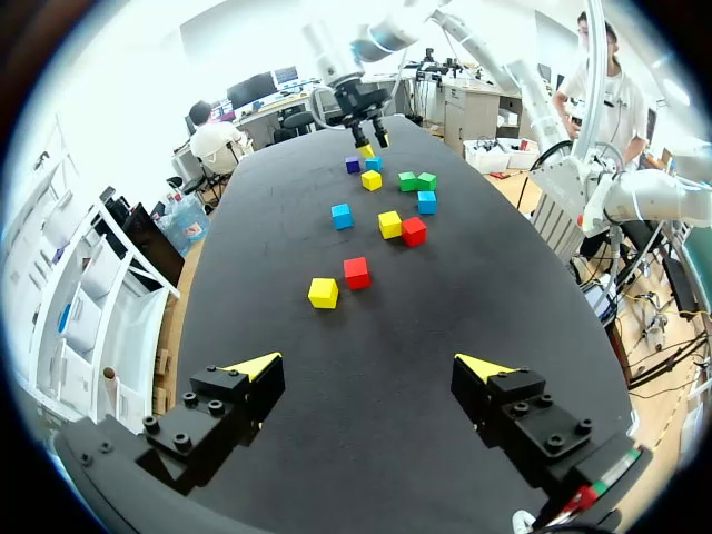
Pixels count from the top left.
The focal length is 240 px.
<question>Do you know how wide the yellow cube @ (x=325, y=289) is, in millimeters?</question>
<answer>The yellow cube @ (x=325, y=289): about 38 millimeters.</answer>
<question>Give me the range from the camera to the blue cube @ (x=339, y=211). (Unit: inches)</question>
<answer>About 15.6 inches.</answer>
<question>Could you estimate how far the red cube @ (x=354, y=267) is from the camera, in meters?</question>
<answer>Close to 0.319 meters.</answer>
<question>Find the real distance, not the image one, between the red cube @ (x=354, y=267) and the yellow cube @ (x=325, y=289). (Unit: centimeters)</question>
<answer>Just about 5.0 centimeters.</answer>
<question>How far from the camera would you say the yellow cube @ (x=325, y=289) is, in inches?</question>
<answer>The yellow cube @ (x=325, y=289) sits about 11.9 inches away.</answer>
